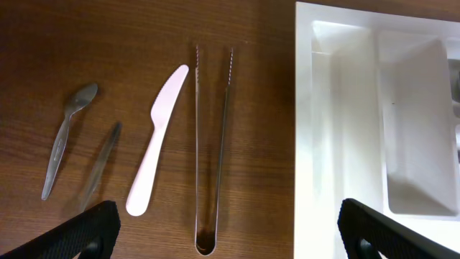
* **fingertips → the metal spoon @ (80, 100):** 9.4 inches
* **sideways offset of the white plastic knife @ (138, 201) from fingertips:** Left 3.7 inches
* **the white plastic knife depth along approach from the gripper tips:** 4.4 inches
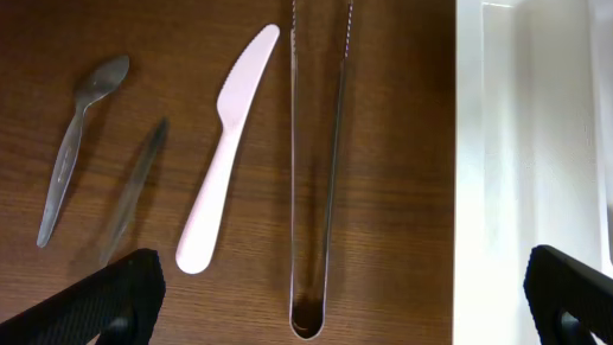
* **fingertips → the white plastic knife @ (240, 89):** 7.6 inches
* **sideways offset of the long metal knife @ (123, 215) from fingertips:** Left 5.6 inches
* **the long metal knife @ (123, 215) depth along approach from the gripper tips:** 4.9 inches
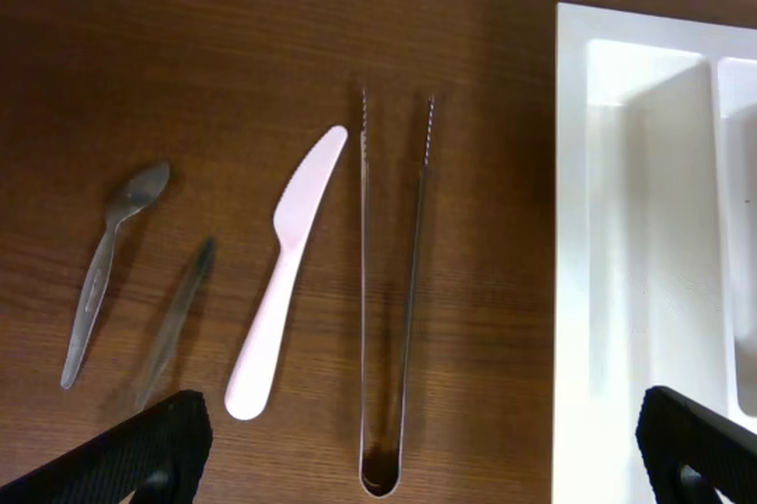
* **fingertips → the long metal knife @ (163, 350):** 8.1 inches
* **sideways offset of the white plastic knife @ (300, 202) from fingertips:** Left 2.9 inches
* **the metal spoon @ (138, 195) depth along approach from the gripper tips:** 6.8 inches
